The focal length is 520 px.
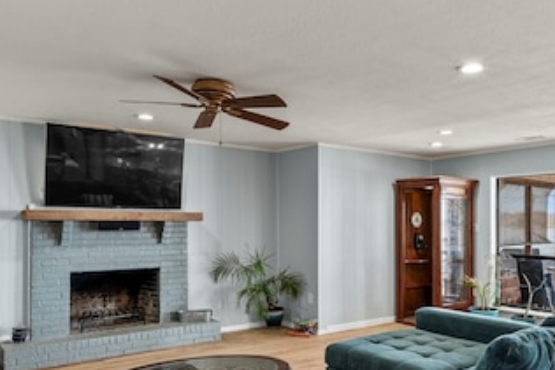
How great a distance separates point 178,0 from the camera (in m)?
2.42

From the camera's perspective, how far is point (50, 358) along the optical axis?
5.05 m

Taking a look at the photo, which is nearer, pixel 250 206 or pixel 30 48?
pixel 30 48

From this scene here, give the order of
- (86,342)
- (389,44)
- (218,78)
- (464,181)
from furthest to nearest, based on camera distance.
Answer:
1. (464,181)
2. (86,342)
3. (218,78)
4. (389,44)

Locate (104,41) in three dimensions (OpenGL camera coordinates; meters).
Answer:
(-0.92, 0.78, -2.98)

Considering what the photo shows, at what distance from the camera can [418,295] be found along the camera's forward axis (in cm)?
717

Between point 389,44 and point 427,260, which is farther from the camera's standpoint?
point 427,260

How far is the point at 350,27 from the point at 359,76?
0.86 meters

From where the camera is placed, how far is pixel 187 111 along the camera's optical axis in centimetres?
476

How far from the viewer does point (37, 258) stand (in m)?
5.39

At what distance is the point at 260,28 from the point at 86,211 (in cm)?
350

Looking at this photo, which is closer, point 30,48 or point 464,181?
point 30,48

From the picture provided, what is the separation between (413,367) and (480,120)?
2.59 metres

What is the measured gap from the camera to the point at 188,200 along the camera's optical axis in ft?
20.9

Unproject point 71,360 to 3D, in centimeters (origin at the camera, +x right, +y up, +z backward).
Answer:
(-195, -170, -515)

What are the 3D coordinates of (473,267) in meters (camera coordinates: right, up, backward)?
(2.76, -1.16, -6.92)

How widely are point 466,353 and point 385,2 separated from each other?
2466 millimetres

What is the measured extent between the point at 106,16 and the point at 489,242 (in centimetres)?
584

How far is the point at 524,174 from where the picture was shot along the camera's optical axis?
6402 mm

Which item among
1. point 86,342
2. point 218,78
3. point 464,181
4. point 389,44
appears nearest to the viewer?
point 389,44

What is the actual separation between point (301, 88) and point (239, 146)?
3.03 meters

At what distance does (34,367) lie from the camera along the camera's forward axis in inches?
196

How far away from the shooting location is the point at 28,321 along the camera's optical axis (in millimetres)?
5300
